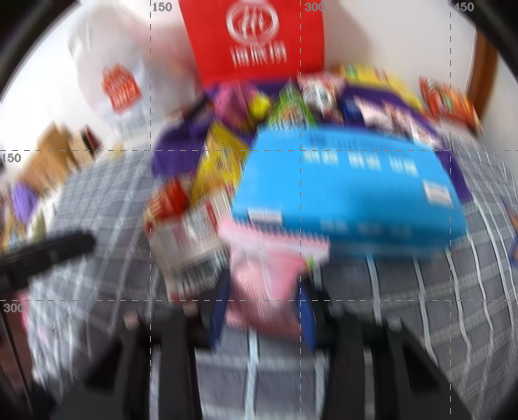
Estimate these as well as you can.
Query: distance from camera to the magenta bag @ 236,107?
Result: 20.0 cm
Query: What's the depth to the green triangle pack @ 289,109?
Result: 19.7 cm
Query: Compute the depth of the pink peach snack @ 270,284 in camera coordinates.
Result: 9.8 cm
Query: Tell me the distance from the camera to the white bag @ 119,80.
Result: 23.5 cm
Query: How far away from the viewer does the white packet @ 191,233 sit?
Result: 13.1 cm
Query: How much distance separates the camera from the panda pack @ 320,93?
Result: 21.2 cm
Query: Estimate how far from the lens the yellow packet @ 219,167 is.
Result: 14.0 cm
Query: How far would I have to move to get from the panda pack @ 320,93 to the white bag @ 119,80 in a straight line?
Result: 36.4 cm
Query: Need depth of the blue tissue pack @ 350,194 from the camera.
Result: 10.0 cm
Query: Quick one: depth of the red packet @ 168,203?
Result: 15.3 cm
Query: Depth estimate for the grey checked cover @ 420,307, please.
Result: 10.4 cm
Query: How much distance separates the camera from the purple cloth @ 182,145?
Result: 18.6 cm
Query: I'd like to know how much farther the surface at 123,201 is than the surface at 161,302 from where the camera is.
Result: 7.4 cm
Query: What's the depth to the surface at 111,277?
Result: 14.8 cm
